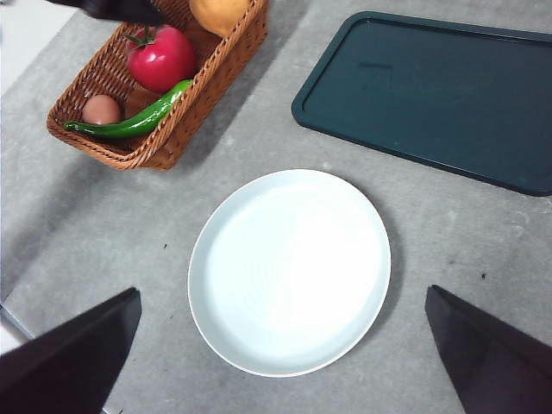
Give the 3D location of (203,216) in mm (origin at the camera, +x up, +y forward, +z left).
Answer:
(-11, 413, 84)

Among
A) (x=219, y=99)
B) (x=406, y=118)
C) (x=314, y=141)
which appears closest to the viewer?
(x=406, y=118)

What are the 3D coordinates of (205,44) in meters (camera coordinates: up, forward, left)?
(0.219, 0.530, 0.105)

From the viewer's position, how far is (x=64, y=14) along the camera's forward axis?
710mm

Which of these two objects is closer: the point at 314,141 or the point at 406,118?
the point at 406,118

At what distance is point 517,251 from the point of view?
0.981 feet

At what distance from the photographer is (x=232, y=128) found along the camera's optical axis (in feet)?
1.50

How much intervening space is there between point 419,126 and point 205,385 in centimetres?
30.4

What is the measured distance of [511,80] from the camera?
1.185 feet

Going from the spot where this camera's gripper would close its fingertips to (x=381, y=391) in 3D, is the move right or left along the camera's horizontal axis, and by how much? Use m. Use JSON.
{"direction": "right", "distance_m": 0.072}

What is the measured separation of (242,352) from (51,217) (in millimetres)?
325

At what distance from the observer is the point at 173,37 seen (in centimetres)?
46.6

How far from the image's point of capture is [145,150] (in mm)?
398

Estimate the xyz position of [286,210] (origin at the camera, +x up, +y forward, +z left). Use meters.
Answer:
(-0.004, 0.377, -0.004)

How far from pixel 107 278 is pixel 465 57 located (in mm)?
434

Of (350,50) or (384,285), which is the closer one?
(384,285)

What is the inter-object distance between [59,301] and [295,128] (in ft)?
1.05

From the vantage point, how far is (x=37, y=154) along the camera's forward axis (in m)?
0.56

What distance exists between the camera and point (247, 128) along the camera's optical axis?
450mm

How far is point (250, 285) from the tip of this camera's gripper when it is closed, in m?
0.24

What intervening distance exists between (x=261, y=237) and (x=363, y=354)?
138 millimetres

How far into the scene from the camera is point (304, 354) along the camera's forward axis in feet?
1.02

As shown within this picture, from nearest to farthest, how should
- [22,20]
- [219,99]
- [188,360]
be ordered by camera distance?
1. [188,360]
2. [219,99]
3. [22,20]

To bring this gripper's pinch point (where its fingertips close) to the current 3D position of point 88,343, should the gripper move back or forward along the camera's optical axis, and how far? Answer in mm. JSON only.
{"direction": "back", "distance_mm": 28}

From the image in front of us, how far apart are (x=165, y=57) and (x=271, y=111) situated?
0.465ft

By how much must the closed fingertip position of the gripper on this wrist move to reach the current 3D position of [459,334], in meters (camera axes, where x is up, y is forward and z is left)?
(-0.004, -0.022, -0.045)

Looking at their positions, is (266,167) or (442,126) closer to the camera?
(442,126)
